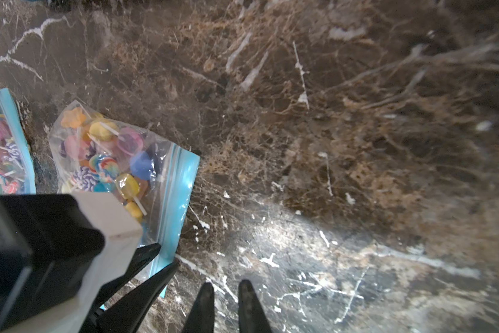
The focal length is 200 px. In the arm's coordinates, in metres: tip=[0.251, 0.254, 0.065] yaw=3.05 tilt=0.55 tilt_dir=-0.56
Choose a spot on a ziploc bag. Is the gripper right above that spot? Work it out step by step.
Ziploc bag: at (108, 155)
Where the gripper would land: (264, 238)
Error right in the picture: about -0.140 m
Error up in the picture: about 0.048 m
Picture right, in the arm's axes = (cos(yaw), sin(yaw)) = (cos(3.05), sin(3.05)) = (-0.996, 0.091)
Picture up, in the arm's axes = (-sin(yaw), cos(yaw)) = (-0.091, -0.996)
Move = error right * picture right + error up * picture up = -0.140 * (-0.996, 0.091) + 0.048 * (-0.091, -0.996) = (0.135, -0.061) m
New position = tip + move = (0.251, 0.254) + (0.135, -0.061) = (0.386, 0.193) m
Length of the move = sqrt(0.135^2 + (-0.061)^2) = 0.148 m
Lined up (within 0.02 m)? 0.148 >= 0.02, so no
